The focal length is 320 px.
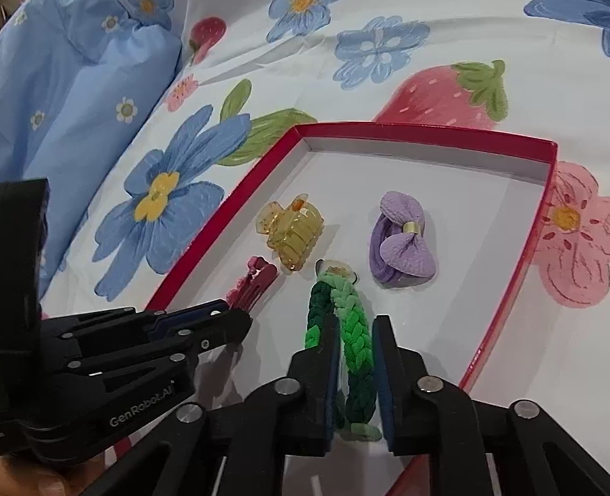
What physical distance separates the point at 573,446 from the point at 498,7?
1.145ft

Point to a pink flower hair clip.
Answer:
[255, 278]

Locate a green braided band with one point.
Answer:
(350, 314)

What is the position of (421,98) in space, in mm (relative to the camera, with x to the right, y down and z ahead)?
(89, -118, 219)

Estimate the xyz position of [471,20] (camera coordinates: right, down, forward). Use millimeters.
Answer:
(147, -215, 212)

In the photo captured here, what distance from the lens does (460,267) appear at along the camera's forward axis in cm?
14.1

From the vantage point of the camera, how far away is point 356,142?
22.8 cm

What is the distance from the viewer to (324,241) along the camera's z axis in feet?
0.663

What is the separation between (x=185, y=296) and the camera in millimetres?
239

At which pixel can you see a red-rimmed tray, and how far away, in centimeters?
(508, 297), 9.8 centimeters

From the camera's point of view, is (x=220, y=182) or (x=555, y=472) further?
(x=220, y=182)

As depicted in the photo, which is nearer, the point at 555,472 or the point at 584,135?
the point at 555,472

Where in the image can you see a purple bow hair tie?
[402, 244]

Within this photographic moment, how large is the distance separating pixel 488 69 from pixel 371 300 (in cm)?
18.8

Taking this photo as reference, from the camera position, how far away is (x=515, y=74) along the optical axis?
6.56 inches

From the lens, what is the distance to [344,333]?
137mm

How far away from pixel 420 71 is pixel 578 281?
212 mm

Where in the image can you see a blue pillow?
[56,92]

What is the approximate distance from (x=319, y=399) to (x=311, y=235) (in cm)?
13.1

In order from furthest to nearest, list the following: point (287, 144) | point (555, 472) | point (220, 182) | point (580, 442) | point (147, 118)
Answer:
point (147, 118) → point (220, 182) → point (287, 144) → point (580, 442) → point (555, 472)

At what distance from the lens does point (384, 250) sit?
150 millimetres

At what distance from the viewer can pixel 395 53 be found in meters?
0.264
